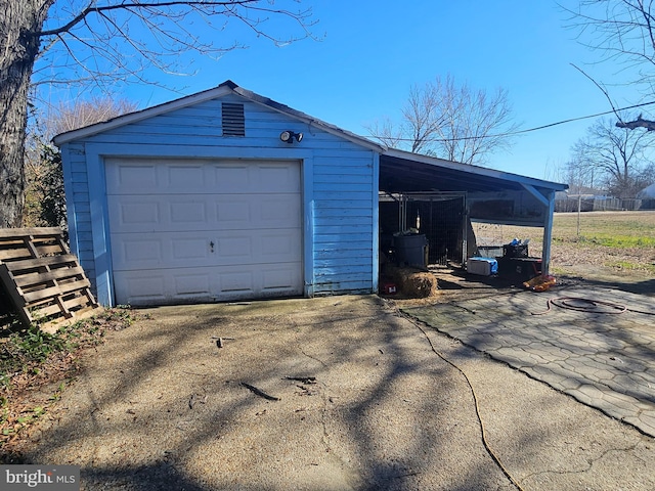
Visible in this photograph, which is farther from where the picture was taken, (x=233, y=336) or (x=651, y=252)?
(x=651, y=252)

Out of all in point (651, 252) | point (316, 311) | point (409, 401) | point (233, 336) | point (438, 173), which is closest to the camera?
point (409, 401)

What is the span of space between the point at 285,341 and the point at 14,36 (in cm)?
501

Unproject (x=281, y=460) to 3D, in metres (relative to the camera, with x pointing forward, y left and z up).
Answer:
(2.05, 0.27, -1.29)

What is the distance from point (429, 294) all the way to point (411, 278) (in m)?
0.42

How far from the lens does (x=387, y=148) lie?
5.80 meters

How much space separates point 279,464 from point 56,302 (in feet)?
12.2

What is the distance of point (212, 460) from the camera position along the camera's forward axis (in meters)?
2.04

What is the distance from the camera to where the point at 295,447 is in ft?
7.11

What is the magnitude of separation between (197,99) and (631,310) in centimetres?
723

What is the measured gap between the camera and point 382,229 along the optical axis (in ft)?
30.7

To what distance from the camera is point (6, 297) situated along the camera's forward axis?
12.0 feet

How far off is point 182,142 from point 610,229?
23.9m

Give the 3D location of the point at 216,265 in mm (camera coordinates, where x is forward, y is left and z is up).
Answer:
(5523, 1800, -323)

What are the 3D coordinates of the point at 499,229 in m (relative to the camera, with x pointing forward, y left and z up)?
(21.11, -10.68, 0.98)

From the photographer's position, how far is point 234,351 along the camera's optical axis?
3.70 meters

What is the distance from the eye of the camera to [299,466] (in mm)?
1998

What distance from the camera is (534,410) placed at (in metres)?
2.54

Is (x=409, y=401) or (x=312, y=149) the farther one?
(x=312, y=149)

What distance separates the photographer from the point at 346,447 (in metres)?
2.16

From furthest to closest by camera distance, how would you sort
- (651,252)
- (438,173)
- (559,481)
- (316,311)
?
(651,252) > (438,173) > (316,311) > (559,481)

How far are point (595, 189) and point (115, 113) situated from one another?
7559 centimetres

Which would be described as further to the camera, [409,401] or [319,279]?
[319,279]
